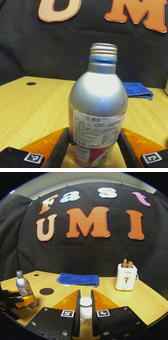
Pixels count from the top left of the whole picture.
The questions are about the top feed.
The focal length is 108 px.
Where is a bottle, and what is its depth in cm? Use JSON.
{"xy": [97, 105], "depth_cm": 8.8}
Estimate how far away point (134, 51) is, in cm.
54.4
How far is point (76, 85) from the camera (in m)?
0.102
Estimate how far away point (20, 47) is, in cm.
53.9
